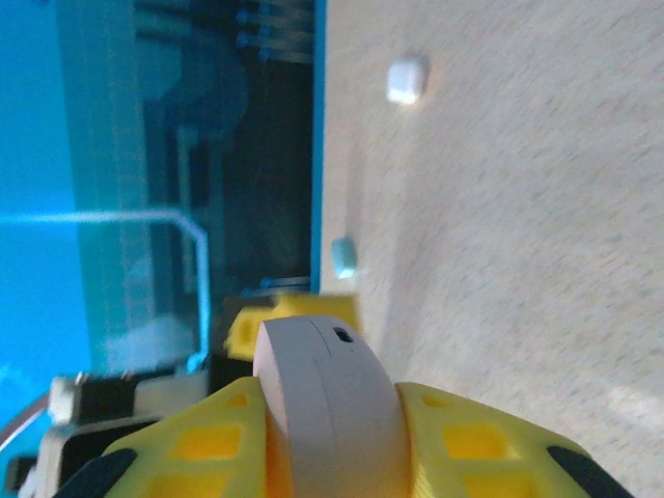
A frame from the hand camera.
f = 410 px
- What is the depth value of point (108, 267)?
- 69.4 centimeters
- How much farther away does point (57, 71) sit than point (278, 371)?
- 53.1 centimeters
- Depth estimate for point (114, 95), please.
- 65.0 centimeters
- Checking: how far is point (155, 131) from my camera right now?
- 68.3 centimeters
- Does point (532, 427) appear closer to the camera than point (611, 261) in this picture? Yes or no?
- Yes
